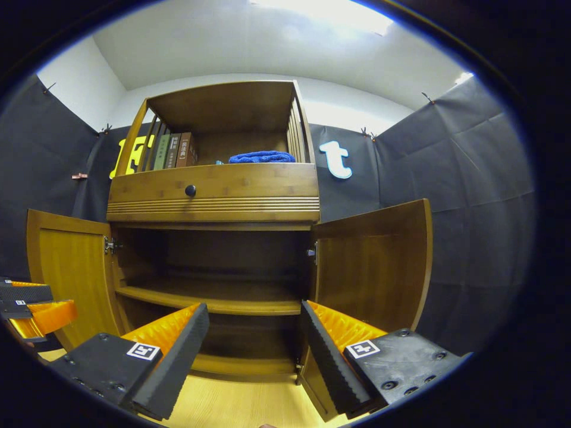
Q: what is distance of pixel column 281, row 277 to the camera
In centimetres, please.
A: 72.5 cm
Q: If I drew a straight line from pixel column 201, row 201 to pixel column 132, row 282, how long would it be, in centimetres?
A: 37.1 cm
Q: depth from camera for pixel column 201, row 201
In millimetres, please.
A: 367 mm
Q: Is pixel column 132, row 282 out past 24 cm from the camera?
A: yes
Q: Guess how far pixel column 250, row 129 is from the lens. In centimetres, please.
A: 80.6 cm
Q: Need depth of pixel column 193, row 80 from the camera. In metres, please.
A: 1.030 m
